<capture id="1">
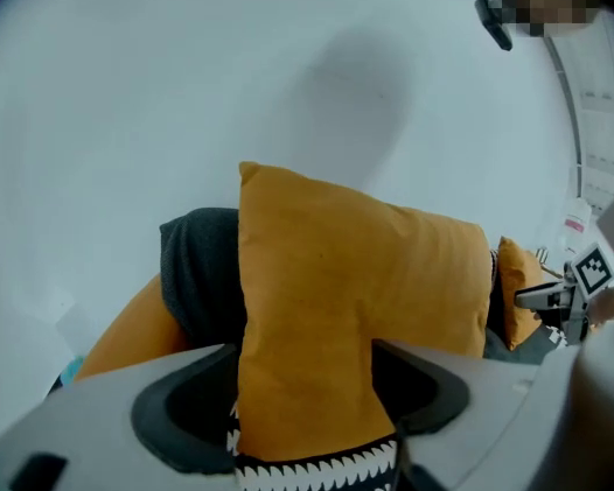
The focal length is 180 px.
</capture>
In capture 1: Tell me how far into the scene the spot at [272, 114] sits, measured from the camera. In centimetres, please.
~26.4 centimetres
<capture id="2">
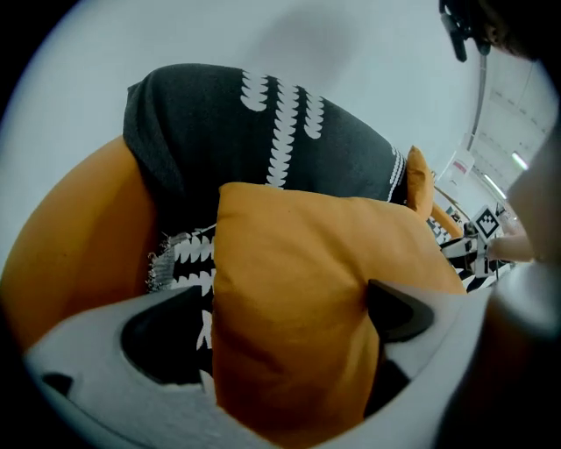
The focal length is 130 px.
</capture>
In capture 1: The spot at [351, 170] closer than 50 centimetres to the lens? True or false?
true
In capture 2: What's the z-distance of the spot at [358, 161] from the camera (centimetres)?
~36.2 centimetres
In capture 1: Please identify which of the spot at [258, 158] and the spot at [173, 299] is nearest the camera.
the spot at [173, 299]
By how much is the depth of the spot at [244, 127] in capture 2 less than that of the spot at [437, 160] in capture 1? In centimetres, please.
17.0 centimetres
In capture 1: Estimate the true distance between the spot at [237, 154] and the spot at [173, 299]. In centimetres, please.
~25.1 centimetres
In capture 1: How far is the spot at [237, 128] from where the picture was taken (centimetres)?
~25.8 centimetres
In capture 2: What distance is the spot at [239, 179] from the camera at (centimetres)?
~23.7 centimetres
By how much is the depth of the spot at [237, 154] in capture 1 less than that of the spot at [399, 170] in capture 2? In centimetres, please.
24.5 centimetres
